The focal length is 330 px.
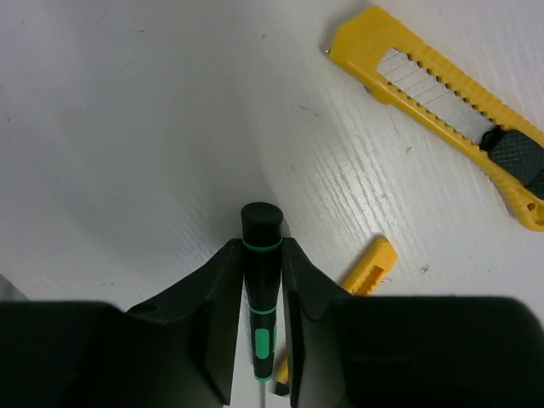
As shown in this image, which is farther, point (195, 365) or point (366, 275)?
point (366, 275)

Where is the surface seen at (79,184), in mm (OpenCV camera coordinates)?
(-79, -10, 134)

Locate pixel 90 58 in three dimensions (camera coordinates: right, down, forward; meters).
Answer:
(-0.065, -0.053, 0.116)

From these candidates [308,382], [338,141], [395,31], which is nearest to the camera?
[308,382]

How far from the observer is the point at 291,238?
138 millimetres

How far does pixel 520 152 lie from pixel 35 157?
0.188 metres

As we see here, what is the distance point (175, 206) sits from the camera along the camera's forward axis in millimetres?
139

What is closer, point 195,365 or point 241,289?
point 195,365

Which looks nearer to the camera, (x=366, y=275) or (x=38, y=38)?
(x=38, y=38)

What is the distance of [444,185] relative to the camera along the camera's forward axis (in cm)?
14.2

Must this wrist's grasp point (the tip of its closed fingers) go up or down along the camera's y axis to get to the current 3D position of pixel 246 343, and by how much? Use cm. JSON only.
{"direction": "down", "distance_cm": 5.3}

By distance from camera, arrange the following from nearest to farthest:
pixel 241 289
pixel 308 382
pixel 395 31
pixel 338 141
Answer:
1. pixel 308 382
2. pixel 395 31
3. pixel 338 141
4. pixel 241 289

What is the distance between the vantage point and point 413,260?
0.156 meters

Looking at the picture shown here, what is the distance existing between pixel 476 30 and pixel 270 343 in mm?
152

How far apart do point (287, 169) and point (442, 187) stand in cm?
6.8

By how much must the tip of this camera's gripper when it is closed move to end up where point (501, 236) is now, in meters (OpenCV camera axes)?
(0.112, -0.003, 0.004)

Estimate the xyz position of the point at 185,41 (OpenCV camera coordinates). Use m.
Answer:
(-0.031, -0.059, 0.115)

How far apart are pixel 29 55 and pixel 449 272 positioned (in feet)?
0.642

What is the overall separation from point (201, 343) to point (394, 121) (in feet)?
0.351

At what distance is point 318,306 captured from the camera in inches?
2.91

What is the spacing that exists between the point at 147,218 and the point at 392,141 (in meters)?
0.106

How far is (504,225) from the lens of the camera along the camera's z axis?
151mm

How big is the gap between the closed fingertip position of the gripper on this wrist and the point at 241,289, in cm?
2.3

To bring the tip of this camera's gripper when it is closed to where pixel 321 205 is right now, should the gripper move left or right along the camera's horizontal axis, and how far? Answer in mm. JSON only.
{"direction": "right", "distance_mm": 26}

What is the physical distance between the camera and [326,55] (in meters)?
0.119

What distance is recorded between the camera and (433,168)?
0.139m

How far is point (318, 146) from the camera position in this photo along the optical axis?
13.2cm
